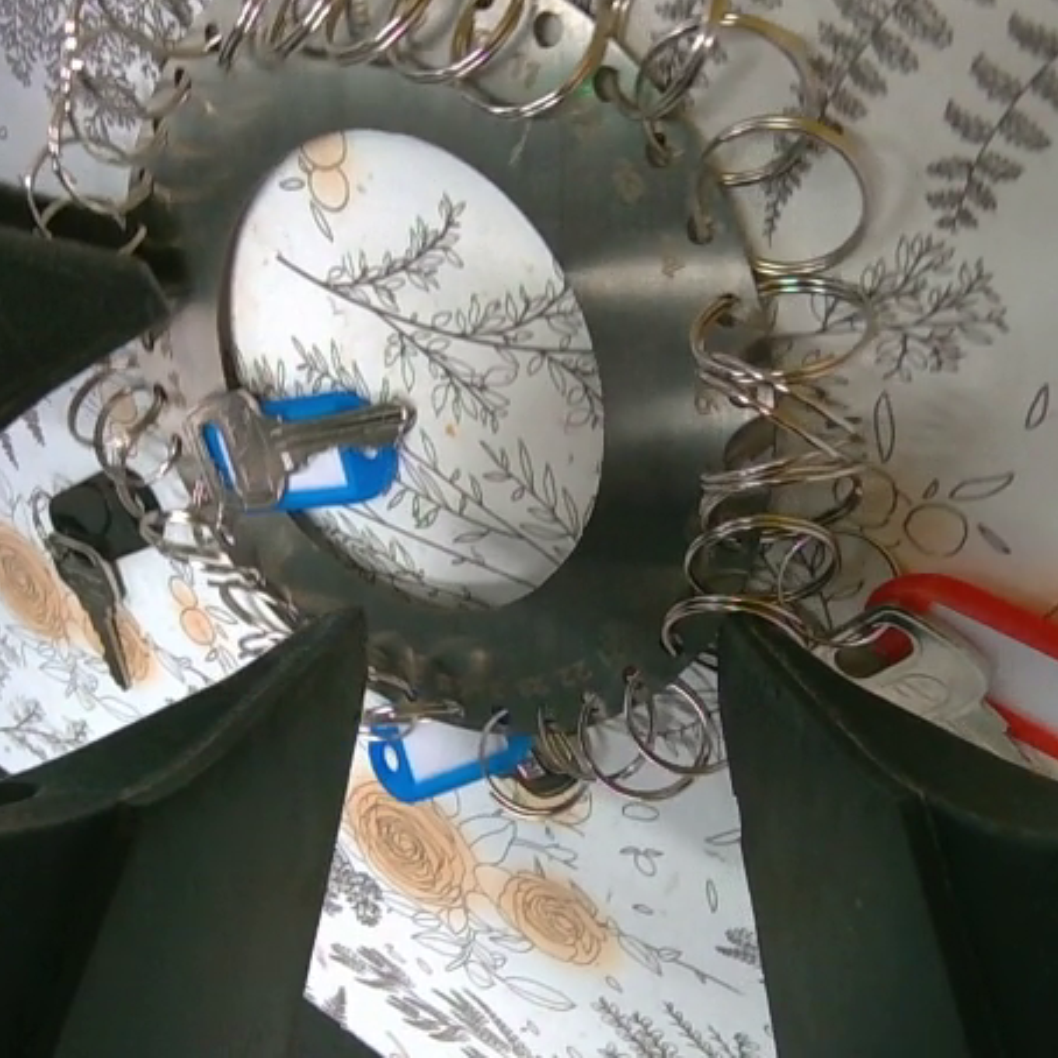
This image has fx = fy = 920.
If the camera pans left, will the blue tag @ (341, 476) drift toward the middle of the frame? yes
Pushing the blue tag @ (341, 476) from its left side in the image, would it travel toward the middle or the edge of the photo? the middle
